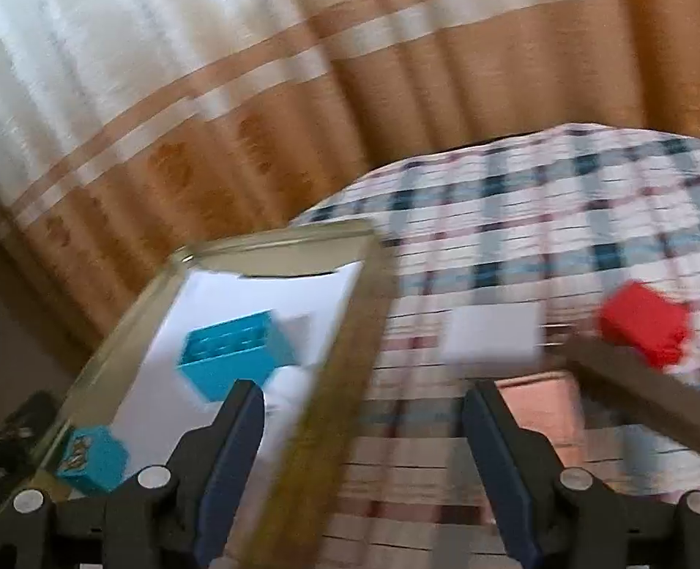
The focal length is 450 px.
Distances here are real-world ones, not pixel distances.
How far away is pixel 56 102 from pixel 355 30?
524mm

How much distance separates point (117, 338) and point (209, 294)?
8.9cm

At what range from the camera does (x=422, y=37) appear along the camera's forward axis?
40.0 cm

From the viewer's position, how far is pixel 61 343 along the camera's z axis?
1.144 metres

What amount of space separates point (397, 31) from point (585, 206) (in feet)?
0.869

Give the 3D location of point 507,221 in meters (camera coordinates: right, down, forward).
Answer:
(0.118, -0.047, 0.321)

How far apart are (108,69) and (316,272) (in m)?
0.479

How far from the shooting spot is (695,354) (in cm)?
17.5

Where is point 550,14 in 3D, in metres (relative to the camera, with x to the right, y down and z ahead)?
(0.187, -0.253, 0.336)

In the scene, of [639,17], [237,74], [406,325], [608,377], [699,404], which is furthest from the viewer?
[237,74]

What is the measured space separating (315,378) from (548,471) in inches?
5.52

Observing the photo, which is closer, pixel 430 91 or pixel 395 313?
pixel 395 313

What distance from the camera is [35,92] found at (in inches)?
22.31

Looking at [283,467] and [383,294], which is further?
[383,294]

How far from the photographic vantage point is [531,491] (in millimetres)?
72

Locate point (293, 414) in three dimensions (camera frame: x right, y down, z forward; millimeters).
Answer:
(-28, 65, 216)

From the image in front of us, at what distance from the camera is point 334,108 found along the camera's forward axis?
48.4 cm

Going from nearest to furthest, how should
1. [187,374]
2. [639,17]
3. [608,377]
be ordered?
[608,377] → [187,374] → [639,17]

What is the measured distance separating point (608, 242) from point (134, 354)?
35.9 cm

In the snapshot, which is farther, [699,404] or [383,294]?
[383,294]

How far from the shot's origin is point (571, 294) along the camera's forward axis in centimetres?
24.5

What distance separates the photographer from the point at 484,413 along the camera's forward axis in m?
0.099

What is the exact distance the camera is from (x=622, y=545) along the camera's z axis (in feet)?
0.179
